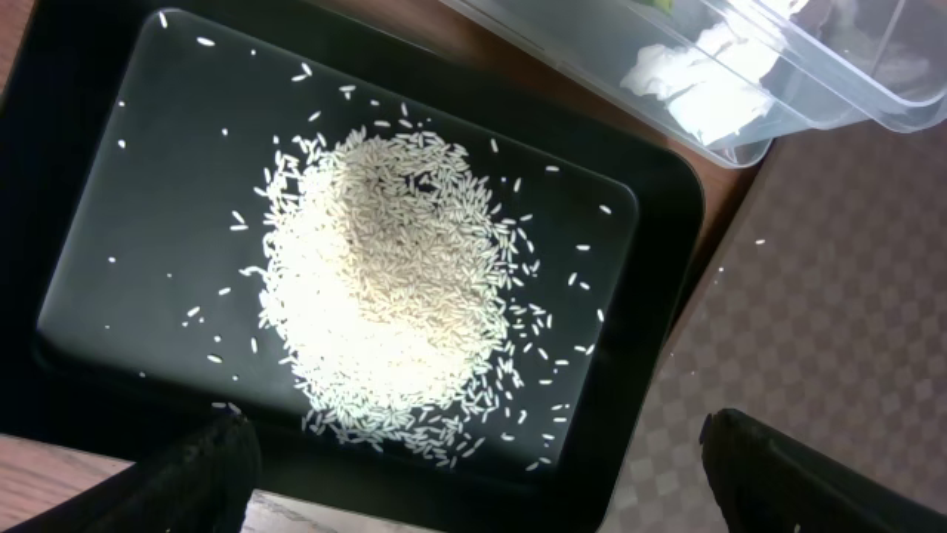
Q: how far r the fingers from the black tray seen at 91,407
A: 19.5 centimeters.
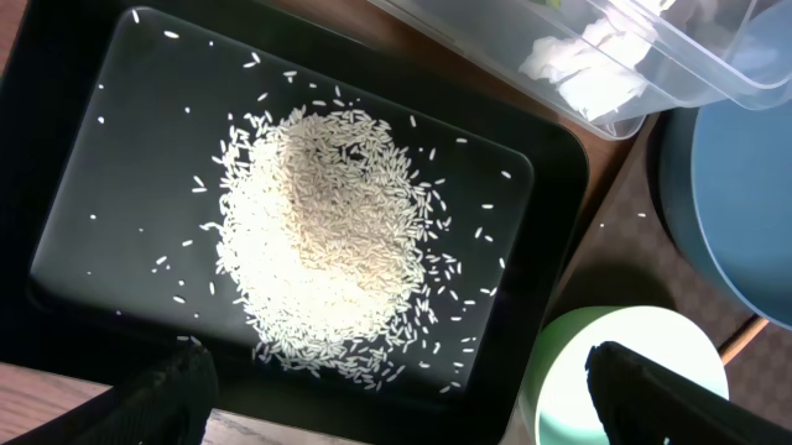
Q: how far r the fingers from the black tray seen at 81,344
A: 19.2 centimeters.
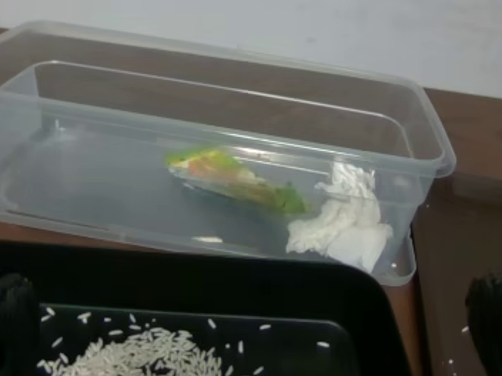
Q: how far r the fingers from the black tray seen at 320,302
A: 20.2 centimeters.
